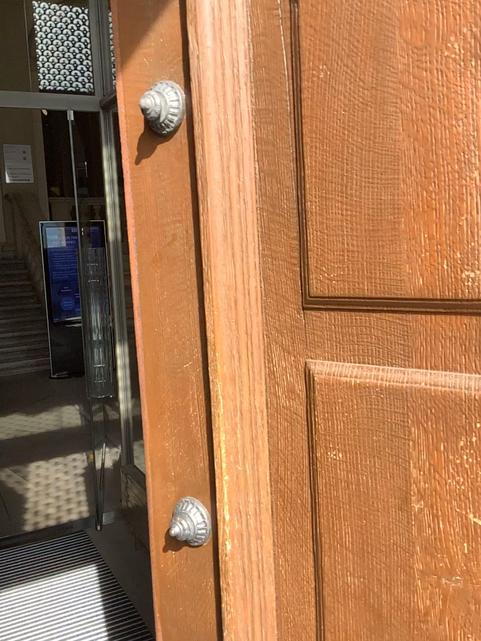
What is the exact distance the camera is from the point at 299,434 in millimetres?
755

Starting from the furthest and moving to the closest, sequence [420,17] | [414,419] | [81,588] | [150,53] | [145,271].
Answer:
1. [81,588]
2. [145,271]
3. [150,53]
4. [414,419]
5. [420,17]

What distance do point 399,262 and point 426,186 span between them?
0.08 meters

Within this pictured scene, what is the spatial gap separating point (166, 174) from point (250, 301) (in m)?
0.19

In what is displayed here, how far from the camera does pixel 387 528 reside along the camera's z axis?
2.21 feet

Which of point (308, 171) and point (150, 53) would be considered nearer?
point (308, 171)

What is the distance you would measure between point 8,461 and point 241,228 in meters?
4.45

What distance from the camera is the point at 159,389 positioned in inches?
33.1

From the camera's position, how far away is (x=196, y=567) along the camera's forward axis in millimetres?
862

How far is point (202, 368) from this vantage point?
78cm

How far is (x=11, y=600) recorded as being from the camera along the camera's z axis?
2.90 m

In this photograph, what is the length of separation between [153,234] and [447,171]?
14.7 inches

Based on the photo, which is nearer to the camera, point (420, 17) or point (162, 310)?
point (420, 17)

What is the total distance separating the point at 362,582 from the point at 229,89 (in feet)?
1.83

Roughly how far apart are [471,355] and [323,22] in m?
0.36

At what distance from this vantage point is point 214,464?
79 centimetres

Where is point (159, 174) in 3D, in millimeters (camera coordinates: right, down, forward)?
(-99, -179, 784)

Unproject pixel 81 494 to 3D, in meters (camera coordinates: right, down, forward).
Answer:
(-0.98, 1.07, 4.03)

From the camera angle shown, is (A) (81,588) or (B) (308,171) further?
(A) (81,588)

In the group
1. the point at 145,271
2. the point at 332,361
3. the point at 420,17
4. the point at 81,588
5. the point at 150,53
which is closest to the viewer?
the point at 420,17

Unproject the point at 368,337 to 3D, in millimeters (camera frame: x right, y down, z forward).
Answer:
(134, 18, 671)

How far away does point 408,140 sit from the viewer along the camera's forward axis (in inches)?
23.5

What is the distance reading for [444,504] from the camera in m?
0.64
